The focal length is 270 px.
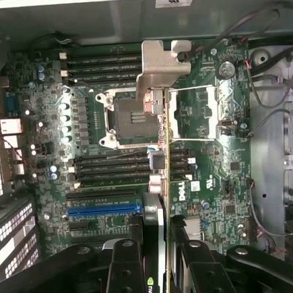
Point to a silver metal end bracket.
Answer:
(160, 72)

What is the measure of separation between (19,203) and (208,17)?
0.287m

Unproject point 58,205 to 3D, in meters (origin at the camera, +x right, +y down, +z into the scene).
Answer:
(-0.116, 0.078, 0.346)

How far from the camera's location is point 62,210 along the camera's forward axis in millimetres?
347

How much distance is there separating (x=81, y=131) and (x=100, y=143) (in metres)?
0.028

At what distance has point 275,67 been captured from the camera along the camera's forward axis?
355mm

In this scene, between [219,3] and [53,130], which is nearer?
[219,3]

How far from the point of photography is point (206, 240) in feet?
1.182

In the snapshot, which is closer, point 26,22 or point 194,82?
point 26,22

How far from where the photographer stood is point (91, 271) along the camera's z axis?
0.095 m

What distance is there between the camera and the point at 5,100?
31.7 cm

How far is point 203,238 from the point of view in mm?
354

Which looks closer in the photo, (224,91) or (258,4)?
(258,4)

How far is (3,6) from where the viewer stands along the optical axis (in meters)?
0.176

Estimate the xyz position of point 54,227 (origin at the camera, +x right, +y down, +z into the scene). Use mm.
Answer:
(-122, 109, 350)

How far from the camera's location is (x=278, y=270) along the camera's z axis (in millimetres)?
89

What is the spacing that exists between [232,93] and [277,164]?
0.121 m

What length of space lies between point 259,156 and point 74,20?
0.281 meters
